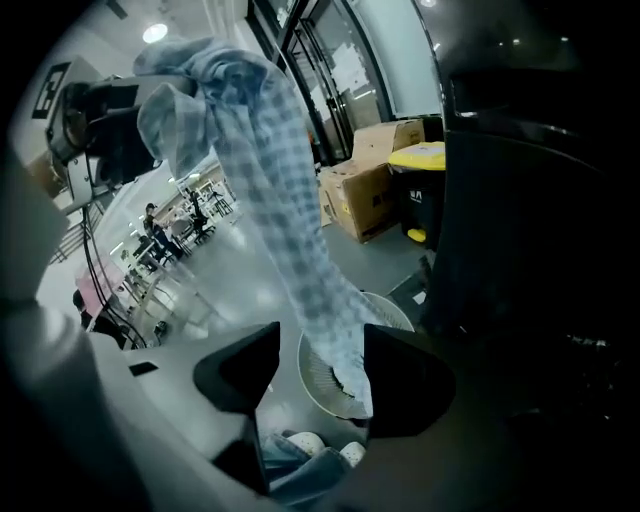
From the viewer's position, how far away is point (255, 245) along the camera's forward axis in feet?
5.66

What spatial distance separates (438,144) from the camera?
0.57 m

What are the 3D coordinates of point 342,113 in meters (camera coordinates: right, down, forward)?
(0.299, -1.782, 1.506)

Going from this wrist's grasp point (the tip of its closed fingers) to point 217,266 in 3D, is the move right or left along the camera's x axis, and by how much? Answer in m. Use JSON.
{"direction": "left", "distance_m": 1.314}

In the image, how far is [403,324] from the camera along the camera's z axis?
382 millimetres

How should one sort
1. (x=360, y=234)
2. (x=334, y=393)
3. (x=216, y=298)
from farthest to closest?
(x=216, y=298) > (x=360, y=234) > (x=334, y=393)

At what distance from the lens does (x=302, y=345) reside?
1.357 ft

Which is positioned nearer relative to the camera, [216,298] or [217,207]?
[216,298]

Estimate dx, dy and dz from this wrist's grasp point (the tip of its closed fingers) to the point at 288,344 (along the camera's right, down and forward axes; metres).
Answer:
(-0.150, 0.418, 0.599)

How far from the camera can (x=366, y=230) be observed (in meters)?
1.02

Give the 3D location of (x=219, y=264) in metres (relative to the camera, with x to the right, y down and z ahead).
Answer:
(-1.298, 0.145, 1.768)

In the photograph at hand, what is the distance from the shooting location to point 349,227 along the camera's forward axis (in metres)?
1.10

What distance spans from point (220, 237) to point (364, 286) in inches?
113.31

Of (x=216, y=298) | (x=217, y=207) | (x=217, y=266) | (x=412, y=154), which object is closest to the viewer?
(x=412, y=154)

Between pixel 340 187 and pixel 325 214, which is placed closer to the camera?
pixel 340 187

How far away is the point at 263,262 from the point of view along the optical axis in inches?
54.55

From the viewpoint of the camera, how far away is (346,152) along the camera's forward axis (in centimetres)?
193.7

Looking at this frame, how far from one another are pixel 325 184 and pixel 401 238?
2.228 ft

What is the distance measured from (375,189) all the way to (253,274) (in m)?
1.20

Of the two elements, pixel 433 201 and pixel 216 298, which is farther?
pixel 216 298

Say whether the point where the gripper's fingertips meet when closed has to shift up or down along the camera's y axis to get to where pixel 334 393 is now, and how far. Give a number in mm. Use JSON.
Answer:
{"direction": "down", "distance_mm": 411}

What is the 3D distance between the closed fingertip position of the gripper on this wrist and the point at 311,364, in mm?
428

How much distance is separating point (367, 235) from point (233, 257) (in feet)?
5.21

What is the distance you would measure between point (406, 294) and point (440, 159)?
0.63 metres

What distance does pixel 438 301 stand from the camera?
0.19 metres

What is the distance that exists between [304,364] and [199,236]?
4189mm

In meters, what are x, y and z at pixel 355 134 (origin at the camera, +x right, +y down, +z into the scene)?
(0.300, -0.980, 1.040)
